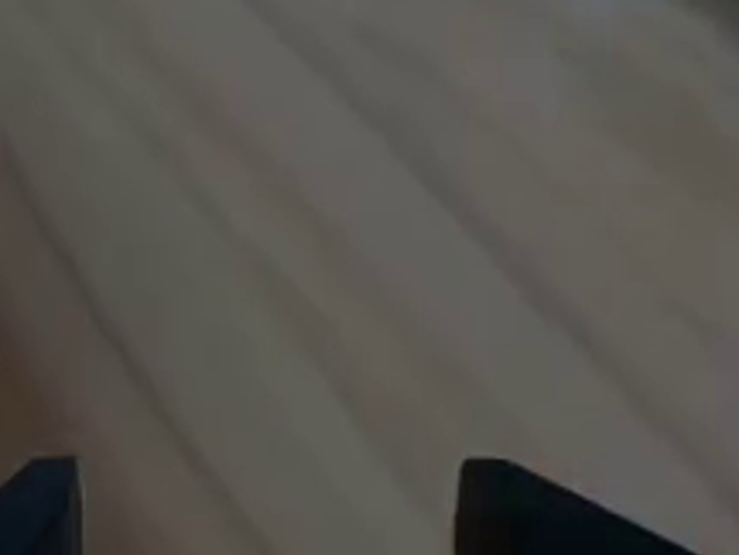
Operator: what depth is the spot at pixel (x=251, y=453) at
Report lengths in cm.
Robot: 25.2 cm.
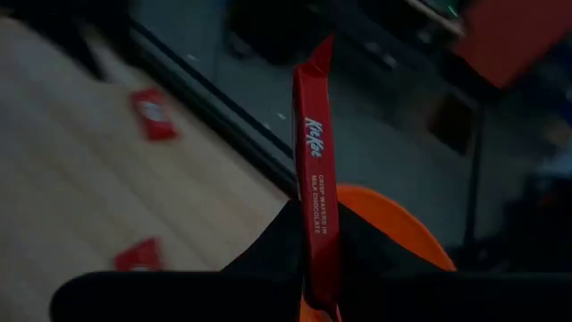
Operator: what depth is the spot at pixel (x=550, y=32) at
Report lengths in cm.
Robot: 240.1 cm.
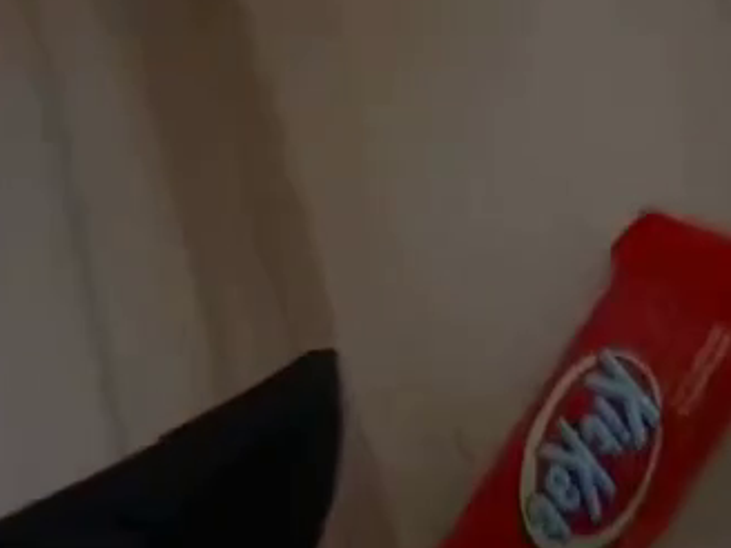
Operator: what depth is the spot at pixel (x=413, y=45) at
Report lengths in cm.
Robot: 15.3 cm.
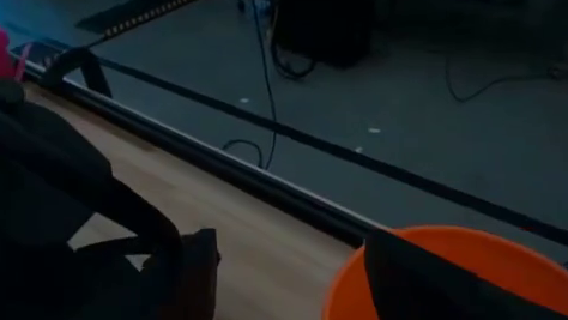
Operator: what depth is the spot at pixel (x=1, y=230) at
Report lengths in cm.
Robot: 14.6 cm.
